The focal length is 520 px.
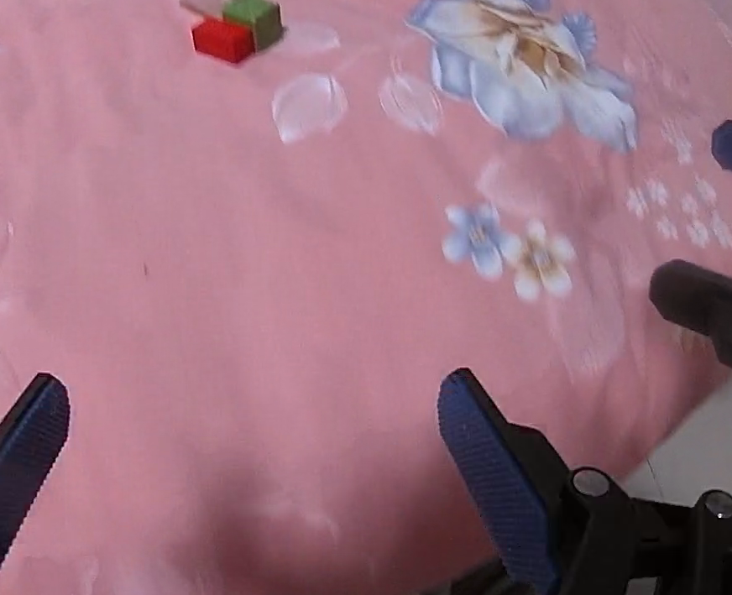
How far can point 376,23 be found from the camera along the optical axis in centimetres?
34.8

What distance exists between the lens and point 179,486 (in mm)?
199

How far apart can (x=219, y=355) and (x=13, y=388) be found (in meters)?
0.102

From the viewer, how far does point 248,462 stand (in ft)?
0.691

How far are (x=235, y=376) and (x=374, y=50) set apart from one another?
0.243m

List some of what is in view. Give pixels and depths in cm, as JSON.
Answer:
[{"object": "pink floral bedspread", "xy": [169, 231], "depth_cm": 24.9}, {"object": "blocks", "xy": [237, 29], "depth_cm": 30.2}]

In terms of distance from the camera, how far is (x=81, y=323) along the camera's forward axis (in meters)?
0.218

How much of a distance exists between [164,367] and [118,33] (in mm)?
258

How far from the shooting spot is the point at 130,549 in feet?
0.609

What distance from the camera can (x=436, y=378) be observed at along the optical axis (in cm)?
24.3

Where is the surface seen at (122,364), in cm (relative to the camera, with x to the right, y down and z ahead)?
(-10.9, 3.3, 21.4)

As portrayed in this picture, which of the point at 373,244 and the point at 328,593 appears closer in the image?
the point at 328,593

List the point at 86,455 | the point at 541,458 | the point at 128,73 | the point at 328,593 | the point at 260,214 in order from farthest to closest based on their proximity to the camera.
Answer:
the point at 128,73
the point at 260,214
the point at 328,593
the point at 86,455
the point at 541,458

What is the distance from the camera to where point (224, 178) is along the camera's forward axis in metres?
0.270

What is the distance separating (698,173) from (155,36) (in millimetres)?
449

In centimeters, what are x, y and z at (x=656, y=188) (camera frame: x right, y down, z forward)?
(22.8, -7.5, 34.6)

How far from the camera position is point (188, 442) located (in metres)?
0.207

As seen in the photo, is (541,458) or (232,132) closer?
(541,458)
